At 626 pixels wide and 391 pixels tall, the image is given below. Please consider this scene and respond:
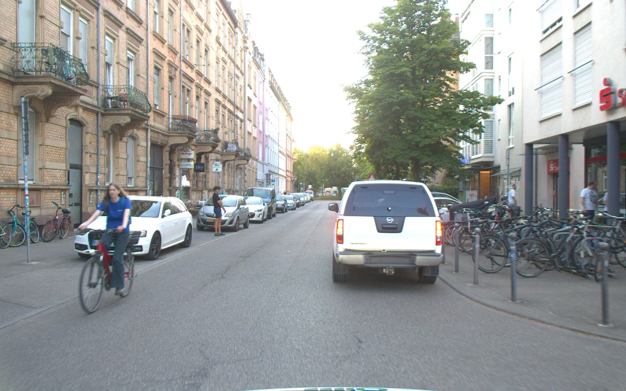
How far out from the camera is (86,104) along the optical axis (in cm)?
1846

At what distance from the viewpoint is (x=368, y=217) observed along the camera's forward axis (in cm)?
846

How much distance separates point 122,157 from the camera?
22.0 metres

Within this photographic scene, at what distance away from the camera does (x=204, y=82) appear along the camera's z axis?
3617 centimetres

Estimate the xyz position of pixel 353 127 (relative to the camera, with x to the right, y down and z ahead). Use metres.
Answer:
(1.86, -3.22, 27.41)

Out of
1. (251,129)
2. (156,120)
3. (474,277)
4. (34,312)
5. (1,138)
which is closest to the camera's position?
(34,312)

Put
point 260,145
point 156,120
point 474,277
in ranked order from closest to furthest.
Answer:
point 474,277 < point 156,120 < point 260,145

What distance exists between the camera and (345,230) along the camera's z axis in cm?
847

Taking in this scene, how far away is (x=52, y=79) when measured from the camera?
1435cm

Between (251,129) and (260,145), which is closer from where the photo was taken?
(251,129)

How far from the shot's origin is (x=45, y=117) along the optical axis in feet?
52.5

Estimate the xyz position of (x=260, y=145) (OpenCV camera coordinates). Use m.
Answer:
(-6.99, -5.46, 63.74)

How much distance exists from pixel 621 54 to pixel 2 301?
48.3 ft

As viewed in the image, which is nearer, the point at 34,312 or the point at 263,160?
the point at 34,312

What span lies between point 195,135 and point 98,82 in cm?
989

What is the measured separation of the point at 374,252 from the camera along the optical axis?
841 centimetres

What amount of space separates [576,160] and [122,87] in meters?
20.2

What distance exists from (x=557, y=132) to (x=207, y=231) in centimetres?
1353

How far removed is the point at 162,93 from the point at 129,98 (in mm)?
7658

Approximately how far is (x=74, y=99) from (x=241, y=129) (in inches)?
1373

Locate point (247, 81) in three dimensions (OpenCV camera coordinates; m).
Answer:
(-7.20, -10.75, 53.68)

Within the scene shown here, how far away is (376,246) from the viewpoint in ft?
27.7

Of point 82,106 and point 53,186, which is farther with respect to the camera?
point 82,106
